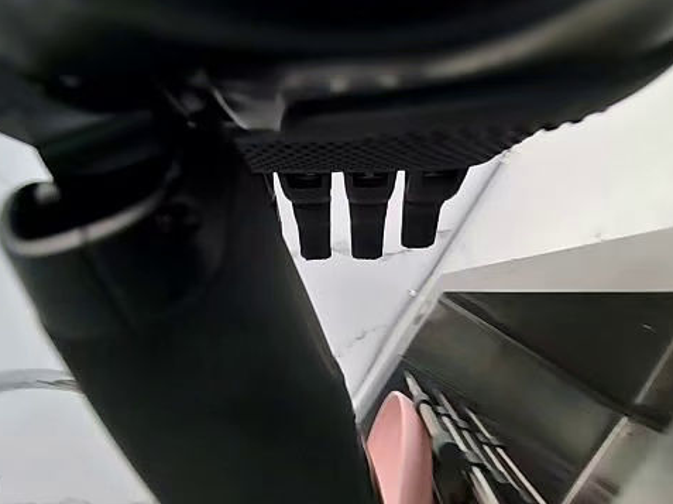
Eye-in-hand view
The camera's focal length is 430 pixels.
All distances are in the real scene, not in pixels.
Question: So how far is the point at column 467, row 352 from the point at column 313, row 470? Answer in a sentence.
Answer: A string stretched from the point at column 467, row 352 to the point at column 313, row 470 would measure 34.6 centimetres.

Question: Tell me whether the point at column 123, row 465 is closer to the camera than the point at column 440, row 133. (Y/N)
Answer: N.

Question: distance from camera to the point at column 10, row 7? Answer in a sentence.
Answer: In camera coordinates, the point at column 10, row 7 has a depth of 4.0 centimetres.

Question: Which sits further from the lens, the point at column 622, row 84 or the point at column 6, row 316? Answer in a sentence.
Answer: When the point at column 6, row 316 and the point at column 622, row 84 are compared by camera distance, the farther is the point at column 6, row 316.

